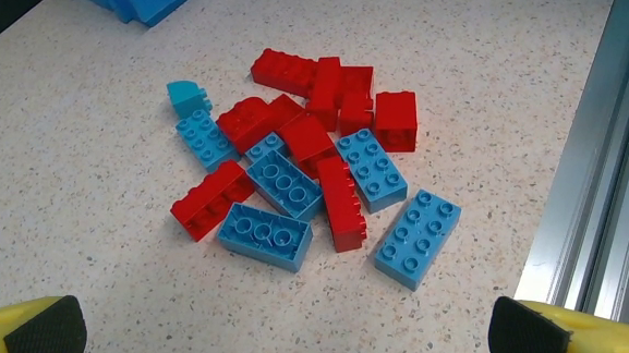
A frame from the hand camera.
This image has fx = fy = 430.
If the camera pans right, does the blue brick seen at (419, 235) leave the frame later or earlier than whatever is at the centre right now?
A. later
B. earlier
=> A. later
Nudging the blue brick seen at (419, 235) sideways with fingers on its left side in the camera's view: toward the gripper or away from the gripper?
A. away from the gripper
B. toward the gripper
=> A. away from the gripper
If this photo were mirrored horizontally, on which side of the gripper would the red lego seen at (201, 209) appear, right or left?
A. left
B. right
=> B. right
